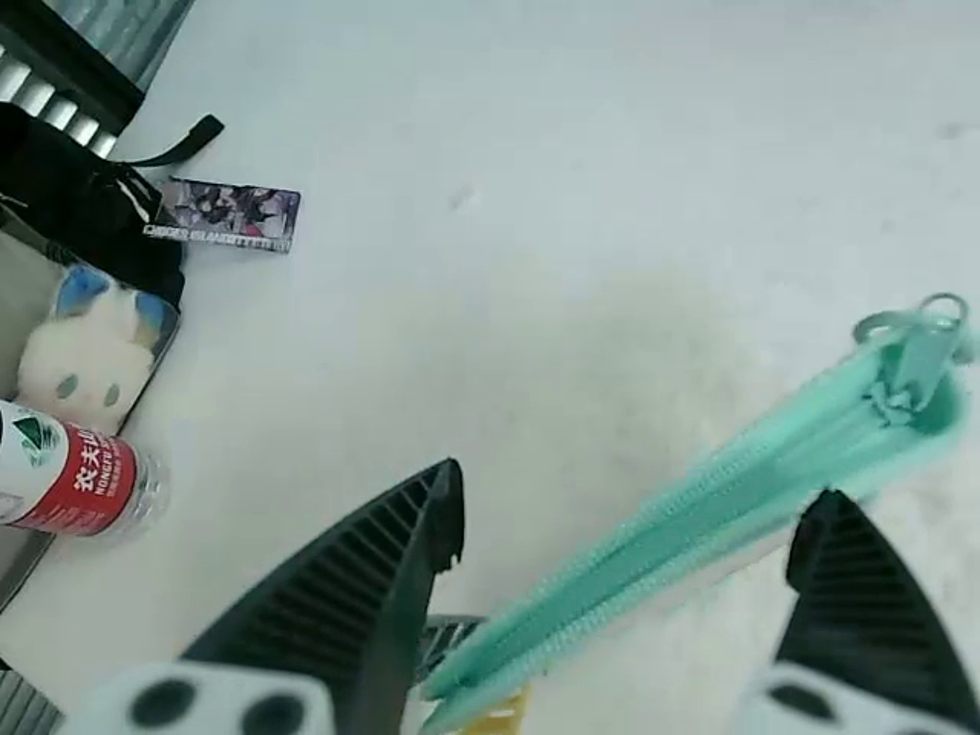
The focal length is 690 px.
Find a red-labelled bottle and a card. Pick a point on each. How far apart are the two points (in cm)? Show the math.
Red-labelled bottle: pixel (69, 469), depth ≈ 39.8 cm
Card: pixel (222, 213), depth ≈ 50.2 cm
Gap across the image ≈ 17.6 cm
Depth gap = 50.2 - 39.8 = 10.4 cm
Total distance = sqrt(gap across the image^2 + depth gap^2) = sqrt(17.6^2 + 10.4^2) = 20.4 cm
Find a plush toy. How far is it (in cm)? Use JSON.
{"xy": [84, 348], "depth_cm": 44.8}
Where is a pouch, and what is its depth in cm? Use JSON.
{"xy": [720, 499], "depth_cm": 15.7}
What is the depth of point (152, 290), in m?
0.486
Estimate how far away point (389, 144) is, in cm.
50.6
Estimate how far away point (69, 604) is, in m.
0.454
